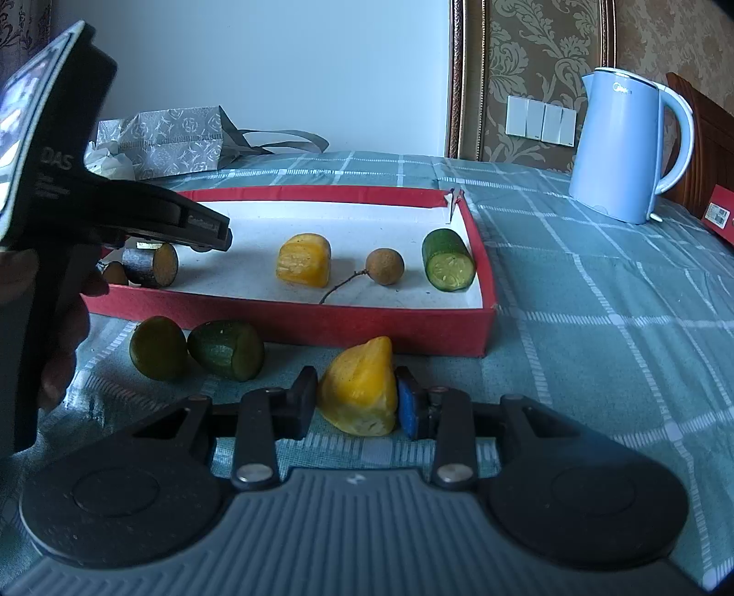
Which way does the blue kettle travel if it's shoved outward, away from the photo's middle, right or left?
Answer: Right
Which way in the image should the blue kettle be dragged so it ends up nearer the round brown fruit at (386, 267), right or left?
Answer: Left
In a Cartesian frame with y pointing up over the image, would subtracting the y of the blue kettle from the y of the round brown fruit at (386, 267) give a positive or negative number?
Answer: Negative
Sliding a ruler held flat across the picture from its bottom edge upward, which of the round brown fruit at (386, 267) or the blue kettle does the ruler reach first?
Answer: The round brown fruit
